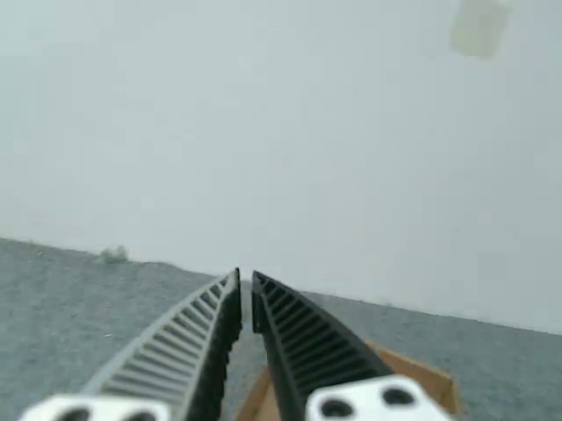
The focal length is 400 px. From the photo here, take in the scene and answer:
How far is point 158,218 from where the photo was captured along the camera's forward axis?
1.598 ft

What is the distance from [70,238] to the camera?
490 mm

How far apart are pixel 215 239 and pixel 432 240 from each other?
281 mm

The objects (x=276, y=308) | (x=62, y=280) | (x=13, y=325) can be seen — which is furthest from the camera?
(x=62, y=280)

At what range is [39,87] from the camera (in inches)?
16.57

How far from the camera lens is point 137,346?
8.8cm

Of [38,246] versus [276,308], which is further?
[38,246]

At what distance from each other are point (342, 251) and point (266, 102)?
21.4 cm

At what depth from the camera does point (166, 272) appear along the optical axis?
488 mm

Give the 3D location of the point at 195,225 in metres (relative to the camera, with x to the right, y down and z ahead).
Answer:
(-0.106, 0.017, 0.493)

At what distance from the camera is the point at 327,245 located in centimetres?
51.6

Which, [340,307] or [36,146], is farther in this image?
[340,307]

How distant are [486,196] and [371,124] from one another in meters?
0.179

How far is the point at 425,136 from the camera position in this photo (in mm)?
463

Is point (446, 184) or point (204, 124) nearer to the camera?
point (204, 124)

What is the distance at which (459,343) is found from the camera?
49.8cm

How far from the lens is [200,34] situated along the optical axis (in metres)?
0.409

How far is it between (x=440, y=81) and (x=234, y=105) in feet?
0.754

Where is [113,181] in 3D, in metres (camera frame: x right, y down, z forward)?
(-0.196, -0.035, 0.466)

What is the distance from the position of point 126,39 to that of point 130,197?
0.571 feet

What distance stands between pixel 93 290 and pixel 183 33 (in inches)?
11.25

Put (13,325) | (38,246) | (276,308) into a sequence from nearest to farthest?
1. (276,308)
2. (13,325)
3. (38,246)

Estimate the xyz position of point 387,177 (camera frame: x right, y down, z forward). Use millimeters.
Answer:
(130, -42, 483)
